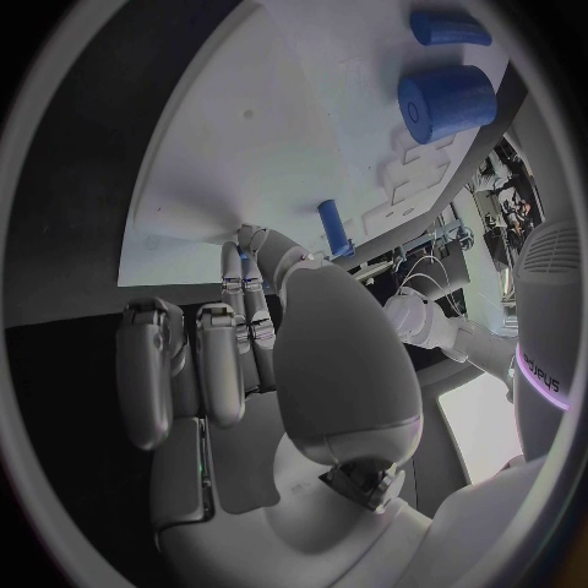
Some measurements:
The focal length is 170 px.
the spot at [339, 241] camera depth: 12.1 centimeters
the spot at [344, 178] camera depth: 11.0 centimeters
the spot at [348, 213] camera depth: 18.7 centimeters
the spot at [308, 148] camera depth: 7.3 centimeters
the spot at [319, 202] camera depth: 12.3 centimeters
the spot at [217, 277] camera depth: 22.1 centimeters
